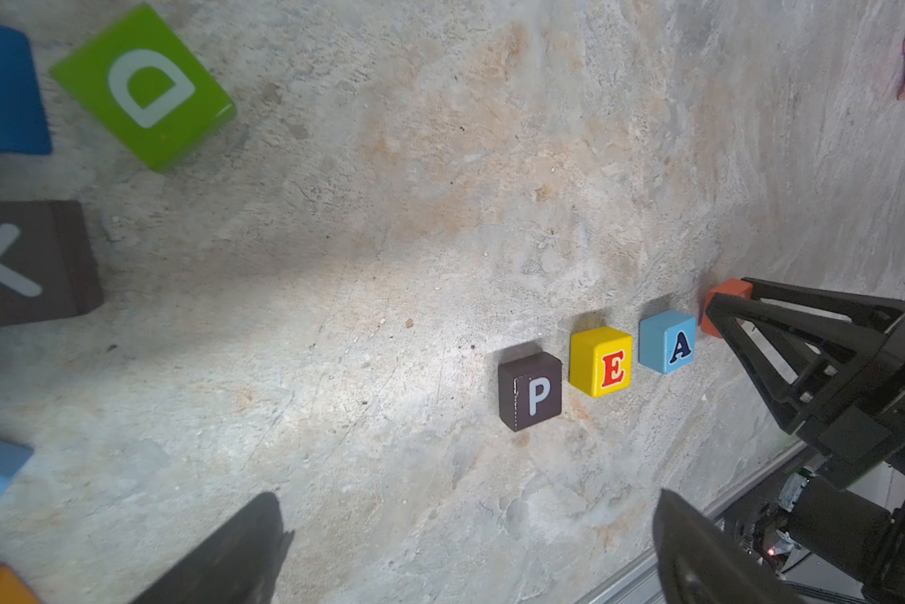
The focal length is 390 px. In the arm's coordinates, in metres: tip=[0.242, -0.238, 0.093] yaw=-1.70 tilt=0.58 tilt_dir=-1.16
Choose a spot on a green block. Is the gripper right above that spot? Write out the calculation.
Green block: pixel (134, 75)
Where the gripper would land: (377, 377)
Error right in the picture ≈ -0.065 m
Error up in the picture ≈ 0.099 m
Picture right, in the arm's axes = (cos(yaw), sin(yaw)) = (cos(-1.70), sin(-1.70)) = (-0.129, -0.992)
Picture up, in the arm's axes = (-sin(yaw), cos(yaw)) = (0.992, -0.129)
Move = error right * picture right + error up * picture up = -0.065 * (-0.129, -0.992) + 0.099 * (0.992, -0.129) = (0.107, 0.052) m
Target = tip + move = (0.242, -0.238) + (0.107, 0.052) = (0.349, -0.186) m
Distance to move = sqrt(0.107^2 + 0.052^2) = 0.119 m
Lined up (within 0.02 m)? 0.119 >= 0.02, so no
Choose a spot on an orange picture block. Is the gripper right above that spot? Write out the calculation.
Orange picture block: pixel (734, 287)
Where the gripper would land: (377, 377)
Error right in the picture ≈ 0.244 m
Error up in the picture ≈ 0.017 m
Picture right, in the arm's axes = (cos(yaw), sin(yaw)) = (cos(-1.70), sin(-1.70)) = (-0.129, -0.992)
Picture up, in the arm's axes = (-sin(yaw), cos(yaw)) = (0.992, -0.129)
Move = error right * picture right + error up * picture up = 0.244 * (-0.129, -0.992) + 0.017 * (0.992, -0.129) = (-0.015, -0.244) m
Target = tip + move = (0.242, -0.238) + (-0.015, -0.244) = (0.227, -0.482) m
Distance to move = sqrt((-0.015)^2 + (-0.244)^2) = 0.244 m
Lined up (within 0.02 m)? 0.244 >= 0.02, so no
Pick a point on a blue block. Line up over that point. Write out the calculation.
Blue block: pixel (665, 330)
Where the gripper would land: (377, 377)
Error right in the picture ≈ 0.164 m
Error up in the picture ≈ 0.000 m
Picture right, in the arm's axes = (cos(yaw), sin(yaw)) = (cos(-1.70), sin(-1.70)) = (-0.129, -0.992)
Picture up, in the arm's axes = (-sin(yaw), cos(yaw)) = (0.992, -0.129)
Move = error right * picture right + error up * picture up = 0.164 * (-0.129, -0.992) + 0.000 * (0.992, -0.129) = (-0.021, -0.163) m
Target = tip + move = (0.242, -0.238) + (-0.021, -0.163) = (0.221, -0.401) m
Distance to move = sqrt((-0.021)^2 + (-0.163)^2) = 0.164 m
Lined up already (within 0.02 m)? 0.164 >= 0.02, so no
